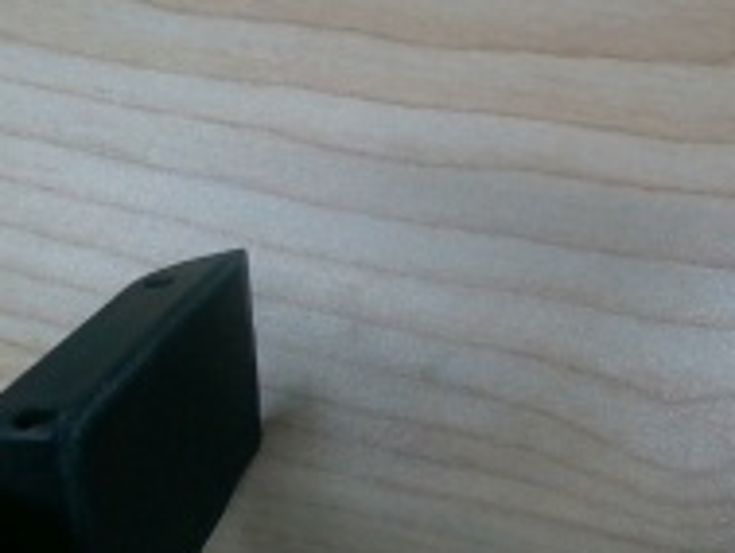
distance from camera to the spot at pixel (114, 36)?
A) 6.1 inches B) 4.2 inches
A
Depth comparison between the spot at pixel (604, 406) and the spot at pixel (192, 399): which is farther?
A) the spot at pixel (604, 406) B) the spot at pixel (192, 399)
A
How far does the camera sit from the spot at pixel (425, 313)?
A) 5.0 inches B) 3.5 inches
A
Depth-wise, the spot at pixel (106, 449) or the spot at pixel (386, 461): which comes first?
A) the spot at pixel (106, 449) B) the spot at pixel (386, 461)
A
